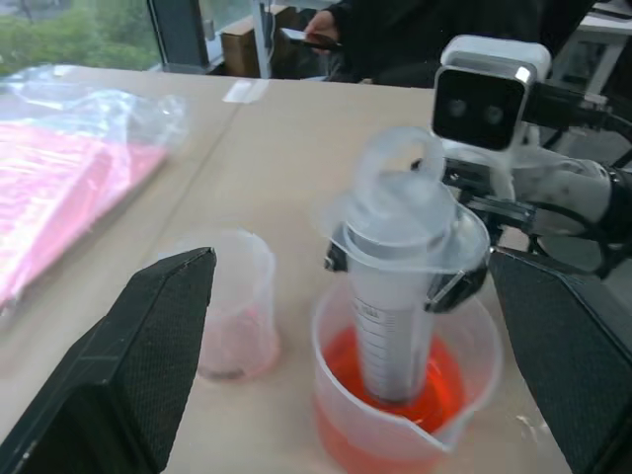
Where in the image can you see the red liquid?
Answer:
[436, 382]
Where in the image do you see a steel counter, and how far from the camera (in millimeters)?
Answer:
There isn't a steel counter in this view.
